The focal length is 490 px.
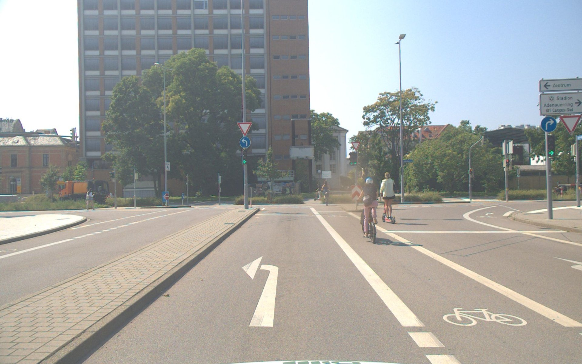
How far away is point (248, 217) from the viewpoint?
66.0 ft

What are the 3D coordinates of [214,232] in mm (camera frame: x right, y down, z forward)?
(-2307, 1450, 13912)

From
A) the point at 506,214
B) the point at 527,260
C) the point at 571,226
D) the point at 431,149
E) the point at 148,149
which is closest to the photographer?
the point at 527,260

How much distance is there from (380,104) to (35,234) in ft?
223

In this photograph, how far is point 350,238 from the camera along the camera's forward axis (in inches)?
539

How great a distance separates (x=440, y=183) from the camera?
6766 centimetres

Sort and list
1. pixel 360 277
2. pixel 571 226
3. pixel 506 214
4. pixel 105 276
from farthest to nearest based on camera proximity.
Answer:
pixel 506 214 → pixel 571 226 → pixel 360 277 → pixel 105 276

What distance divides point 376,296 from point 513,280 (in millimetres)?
2690

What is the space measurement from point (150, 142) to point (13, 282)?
5706cm

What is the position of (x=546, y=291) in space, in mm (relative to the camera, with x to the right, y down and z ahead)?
(3595, 1535, 7031)

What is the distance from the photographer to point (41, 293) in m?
6.93

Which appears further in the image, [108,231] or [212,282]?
[108,231]

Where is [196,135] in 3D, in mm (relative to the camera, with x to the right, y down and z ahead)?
(-12913, -5448, 63957)

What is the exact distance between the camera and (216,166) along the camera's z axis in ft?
216

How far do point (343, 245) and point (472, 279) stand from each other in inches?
179

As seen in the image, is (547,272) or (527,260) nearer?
(547,272)

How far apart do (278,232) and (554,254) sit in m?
7.69

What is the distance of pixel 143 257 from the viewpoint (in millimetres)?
9241

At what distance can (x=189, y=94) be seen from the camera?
64.9 metres

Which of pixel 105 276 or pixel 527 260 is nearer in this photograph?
pixel 105 276

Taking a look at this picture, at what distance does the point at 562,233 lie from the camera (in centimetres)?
1500

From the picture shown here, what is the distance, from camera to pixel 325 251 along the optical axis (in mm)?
11155

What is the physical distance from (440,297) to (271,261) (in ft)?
12.1
